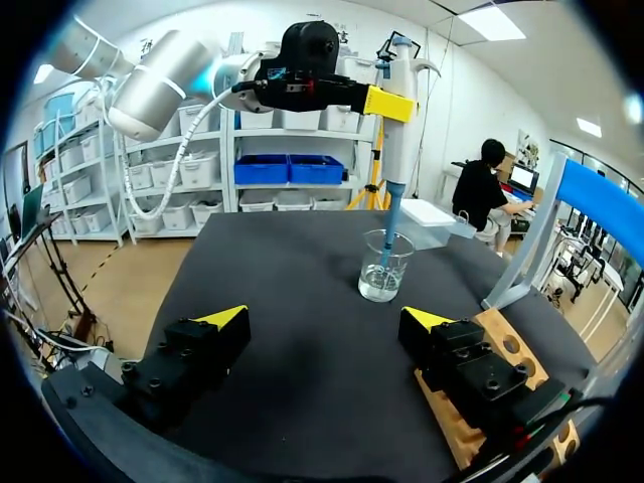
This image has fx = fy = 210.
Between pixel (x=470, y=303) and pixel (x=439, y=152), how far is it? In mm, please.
2609 millimeters or so.
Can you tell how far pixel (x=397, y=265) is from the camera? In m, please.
About 0.241 meters from the camera.
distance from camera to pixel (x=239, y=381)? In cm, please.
15.7 centimeters.
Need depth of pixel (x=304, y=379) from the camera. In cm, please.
About 17.0 centimeters from the camera.
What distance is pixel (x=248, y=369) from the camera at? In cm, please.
Pixel (x=248, y=369) sits about 17.1 centimeters away.
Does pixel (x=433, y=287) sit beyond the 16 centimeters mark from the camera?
yep
